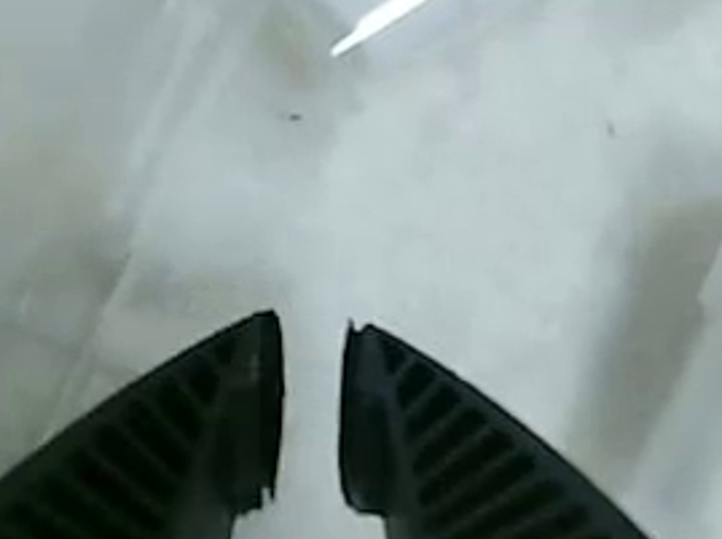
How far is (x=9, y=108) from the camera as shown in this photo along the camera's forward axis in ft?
0.45

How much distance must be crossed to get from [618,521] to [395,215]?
0.05 meters

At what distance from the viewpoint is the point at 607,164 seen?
0.487 ft

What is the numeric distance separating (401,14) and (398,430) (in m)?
0.04

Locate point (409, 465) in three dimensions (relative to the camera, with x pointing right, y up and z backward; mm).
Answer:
(4, -18, -110)

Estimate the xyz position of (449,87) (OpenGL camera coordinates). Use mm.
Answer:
(11, 22, -145)

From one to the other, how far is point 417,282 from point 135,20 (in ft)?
0.15

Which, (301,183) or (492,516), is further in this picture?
(301,183)

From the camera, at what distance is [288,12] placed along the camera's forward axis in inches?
5.14

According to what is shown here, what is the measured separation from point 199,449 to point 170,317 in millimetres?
33

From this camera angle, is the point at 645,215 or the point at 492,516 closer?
the point at 492,516

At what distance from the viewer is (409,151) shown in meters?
0.14

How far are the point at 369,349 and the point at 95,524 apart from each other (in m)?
0.04

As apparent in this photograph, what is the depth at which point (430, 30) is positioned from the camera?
0.425ft

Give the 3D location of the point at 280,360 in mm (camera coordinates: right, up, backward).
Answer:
(-9, -10, -131)

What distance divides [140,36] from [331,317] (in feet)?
0.13

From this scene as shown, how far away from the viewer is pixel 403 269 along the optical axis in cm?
14.4

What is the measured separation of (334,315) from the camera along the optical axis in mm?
143

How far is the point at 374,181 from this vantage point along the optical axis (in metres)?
0.14

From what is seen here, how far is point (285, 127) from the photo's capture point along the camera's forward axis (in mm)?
142
